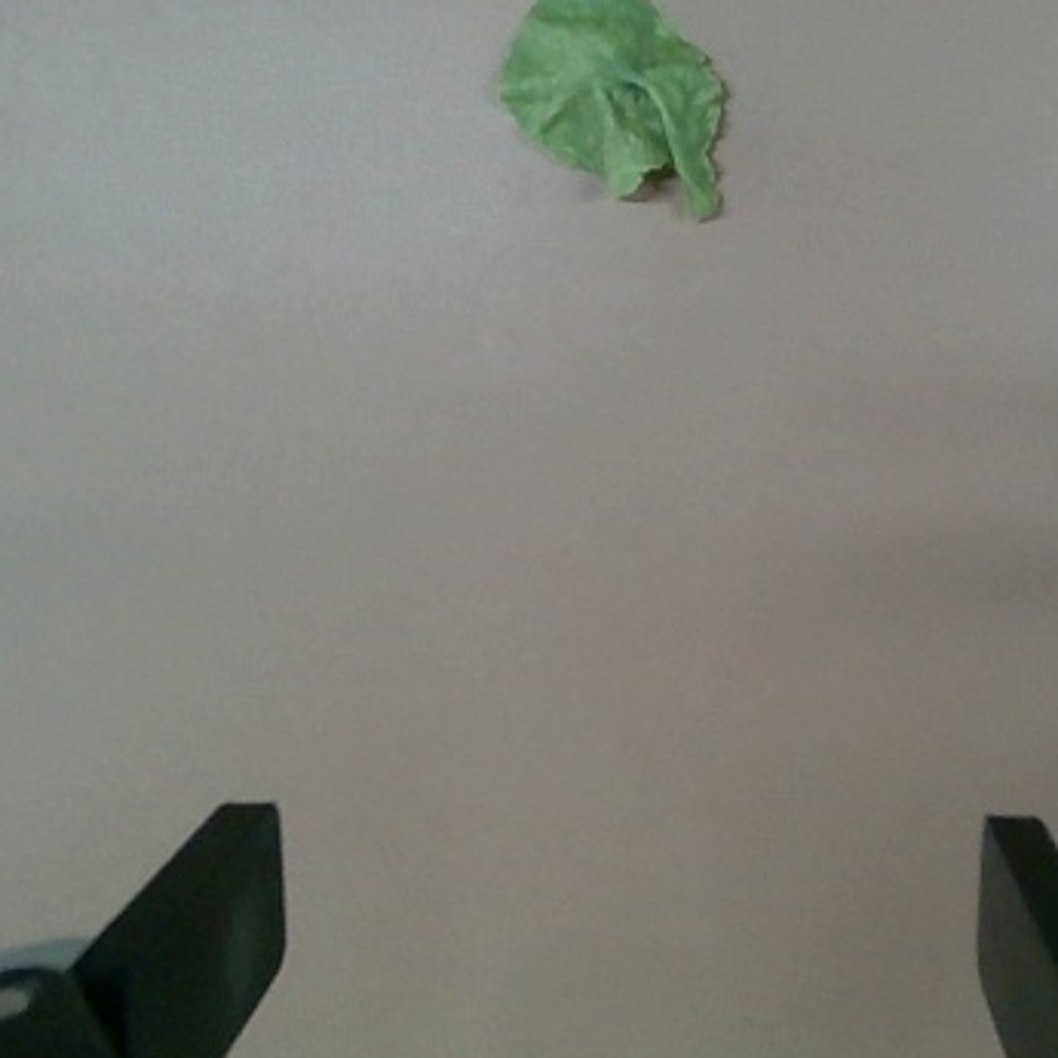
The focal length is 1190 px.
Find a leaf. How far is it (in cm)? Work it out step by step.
Pixel: (608, 87)
Opposite edges: (521, 24), (709, 146)
Span in pixels = sqrt((709 - 521)^2 + (146 - 24)^2) = 224 px
Actual span: about 11.5 cm
Depth = focal length * actual span / span in pixels = 1190 * 11.5 / 224 = 61.1 cm
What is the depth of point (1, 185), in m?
0.619
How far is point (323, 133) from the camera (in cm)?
61.5
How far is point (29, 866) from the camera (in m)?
0.677
